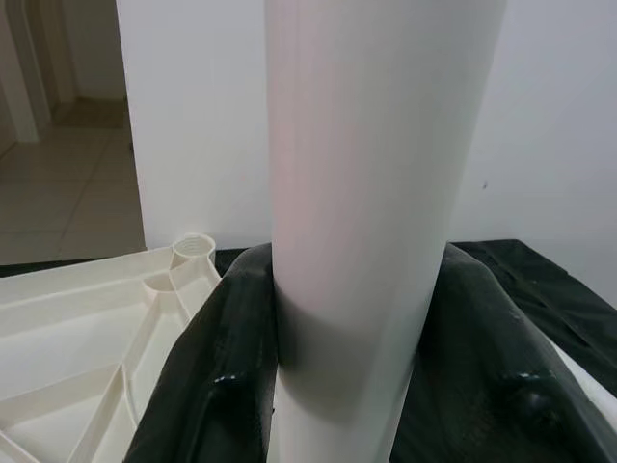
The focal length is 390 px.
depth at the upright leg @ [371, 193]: 5.9 cm
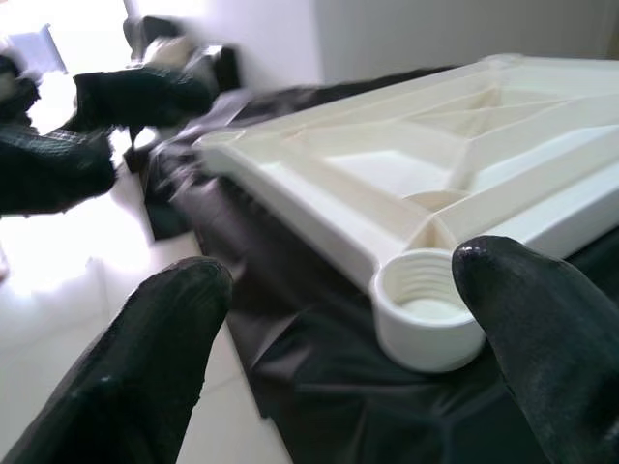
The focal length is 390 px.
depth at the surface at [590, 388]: 6.0 cm
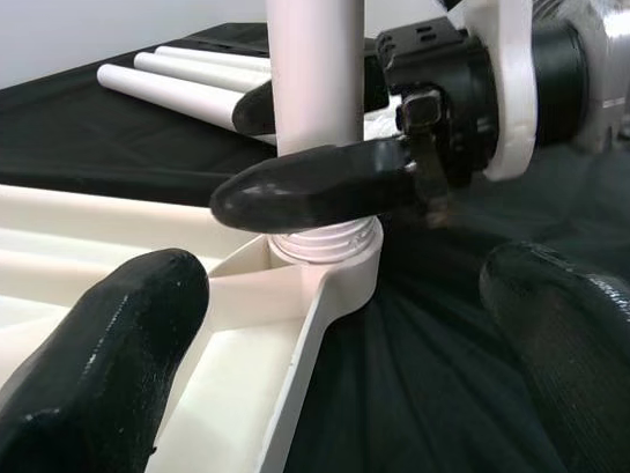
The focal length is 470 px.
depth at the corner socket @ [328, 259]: 19.8 cm
